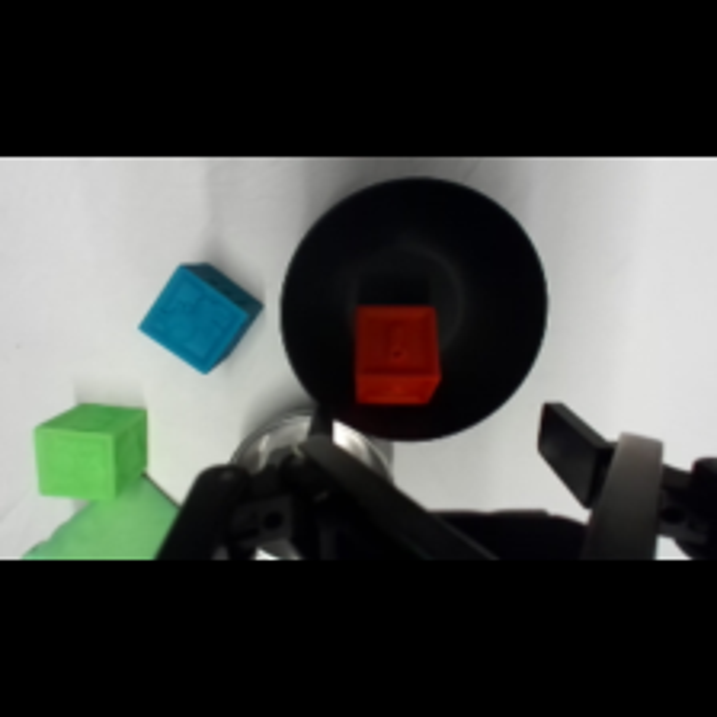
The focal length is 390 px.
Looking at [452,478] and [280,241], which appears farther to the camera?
[452,478]

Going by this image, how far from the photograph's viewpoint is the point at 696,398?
1.083 ft

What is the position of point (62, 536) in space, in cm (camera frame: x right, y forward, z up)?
(-23.1, 30.1, -13.5)

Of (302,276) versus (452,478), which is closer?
(302,276)

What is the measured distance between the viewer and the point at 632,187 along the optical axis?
29.5 cm

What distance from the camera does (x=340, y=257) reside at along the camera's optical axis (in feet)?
0.948

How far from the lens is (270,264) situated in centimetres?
30.5

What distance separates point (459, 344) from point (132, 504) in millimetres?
303

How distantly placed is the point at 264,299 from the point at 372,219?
10.7 cm

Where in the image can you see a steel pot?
(292, 440)

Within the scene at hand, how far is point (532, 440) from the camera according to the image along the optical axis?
13.24 inches

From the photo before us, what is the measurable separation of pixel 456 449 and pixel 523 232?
18.6cm

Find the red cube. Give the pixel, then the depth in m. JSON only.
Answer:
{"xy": [395, 356], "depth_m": 0.258}

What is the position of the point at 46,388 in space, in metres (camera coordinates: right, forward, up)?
(-0.263, 0.325, -0.022)

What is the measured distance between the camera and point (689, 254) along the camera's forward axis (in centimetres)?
30.6

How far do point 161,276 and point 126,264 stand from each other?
0.028 m

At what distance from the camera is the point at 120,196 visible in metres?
0.293

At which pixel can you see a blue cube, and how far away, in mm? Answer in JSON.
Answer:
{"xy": [200, 318], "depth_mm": 264}

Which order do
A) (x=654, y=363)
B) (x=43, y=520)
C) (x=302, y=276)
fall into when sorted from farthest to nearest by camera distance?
(x=43, y=520)
(x=654, y=363)
(x=302, y=276)

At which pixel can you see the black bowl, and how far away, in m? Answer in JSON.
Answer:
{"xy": [481, 257], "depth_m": 0.282}

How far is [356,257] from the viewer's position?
0.298 m
